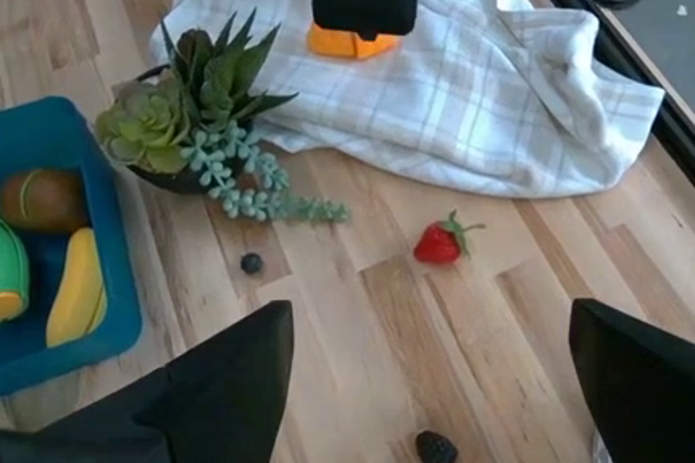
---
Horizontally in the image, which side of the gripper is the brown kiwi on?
Left
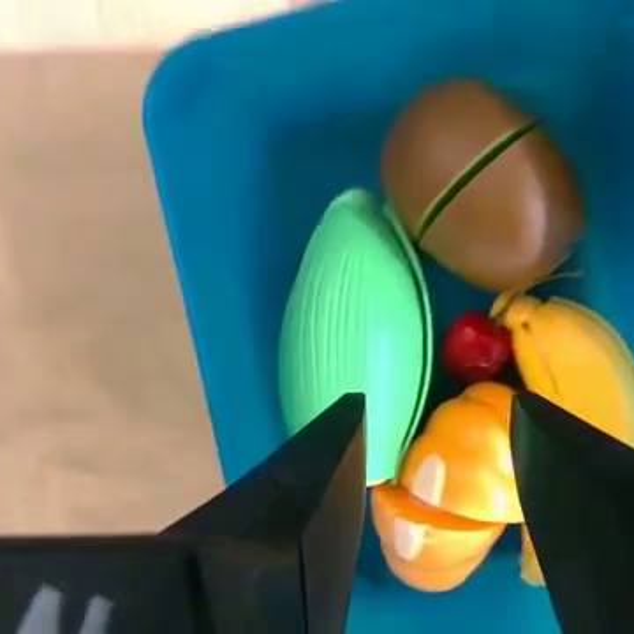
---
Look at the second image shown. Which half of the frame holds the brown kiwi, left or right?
Right
